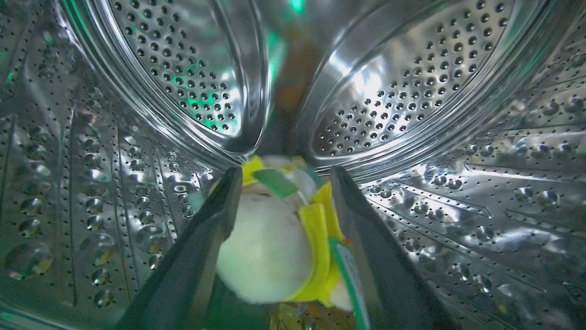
How far does the spot at (47, 290) lie from the point of view of this shot? Tell me briefly.
=> Looks like 3.9 inches.
